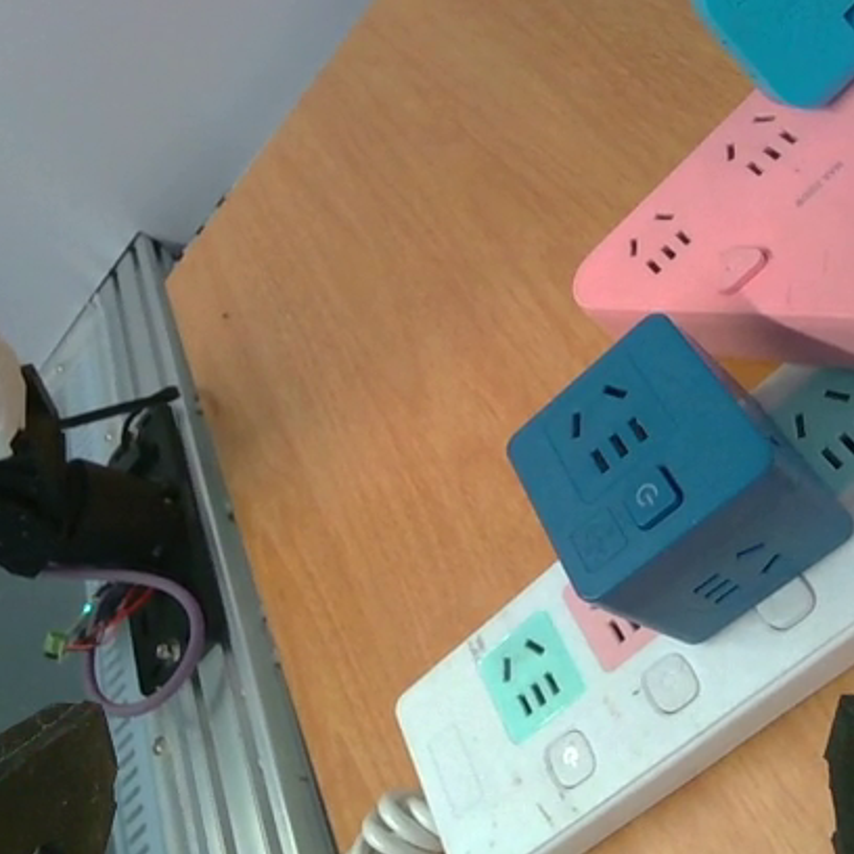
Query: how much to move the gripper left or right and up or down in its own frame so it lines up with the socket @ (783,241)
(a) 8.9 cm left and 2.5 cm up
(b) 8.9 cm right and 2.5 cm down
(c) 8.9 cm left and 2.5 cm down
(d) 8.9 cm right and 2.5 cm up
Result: d
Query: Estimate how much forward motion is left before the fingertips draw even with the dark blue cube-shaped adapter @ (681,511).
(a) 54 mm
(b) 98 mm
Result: b
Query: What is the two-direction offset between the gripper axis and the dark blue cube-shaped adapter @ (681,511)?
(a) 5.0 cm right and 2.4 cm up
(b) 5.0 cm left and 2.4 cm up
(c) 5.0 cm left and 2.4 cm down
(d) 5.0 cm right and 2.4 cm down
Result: d
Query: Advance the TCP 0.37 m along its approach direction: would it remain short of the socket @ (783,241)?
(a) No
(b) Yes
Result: a
